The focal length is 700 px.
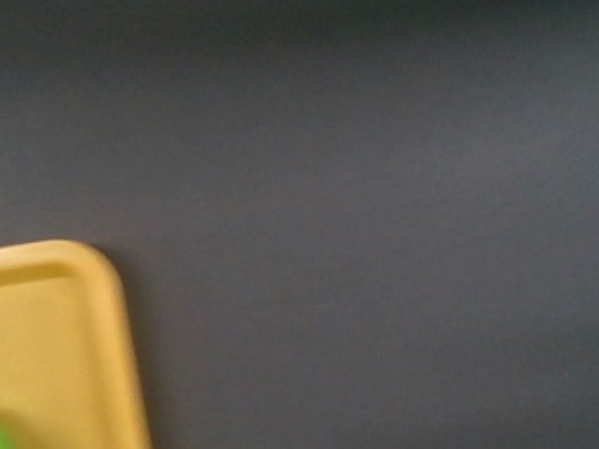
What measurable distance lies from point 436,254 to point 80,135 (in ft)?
0.816

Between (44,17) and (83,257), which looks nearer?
(83,257)

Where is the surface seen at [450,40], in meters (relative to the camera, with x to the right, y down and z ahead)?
(0.098, -0.120, 0.489)

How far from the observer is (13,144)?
0.443 metres

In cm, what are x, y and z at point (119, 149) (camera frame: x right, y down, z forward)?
(-11.8, -4.8, 45.3)

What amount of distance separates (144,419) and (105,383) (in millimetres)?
36

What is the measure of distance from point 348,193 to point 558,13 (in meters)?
0.185

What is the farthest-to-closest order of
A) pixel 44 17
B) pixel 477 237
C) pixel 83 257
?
1. pixel 477 237
2. pixel 44 17
3. pixel 83 257

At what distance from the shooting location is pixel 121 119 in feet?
1.490

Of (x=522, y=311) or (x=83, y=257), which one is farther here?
(x=522, y=311)

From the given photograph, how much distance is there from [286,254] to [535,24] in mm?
226

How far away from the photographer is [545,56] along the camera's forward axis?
498 mm

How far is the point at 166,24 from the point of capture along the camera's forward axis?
1.515ft

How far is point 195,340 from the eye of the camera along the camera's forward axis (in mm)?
454

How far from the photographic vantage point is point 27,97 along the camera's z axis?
1.463ft

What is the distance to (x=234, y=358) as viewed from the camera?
1.502ft

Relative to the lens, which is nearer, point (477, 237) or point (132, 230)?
point (132, 230)

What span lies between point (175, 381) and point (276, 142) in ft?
0.564

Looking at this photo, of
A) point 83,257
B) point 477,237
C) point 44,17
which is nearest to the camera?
point 83,257

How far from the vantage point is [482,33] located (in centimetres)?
49.3

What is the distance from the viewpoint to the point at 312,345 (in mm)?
466

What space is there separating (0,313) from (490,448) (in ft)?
1.129

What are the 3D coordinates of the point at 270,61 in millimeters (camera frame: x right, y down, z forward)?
(-20, -105, 471)
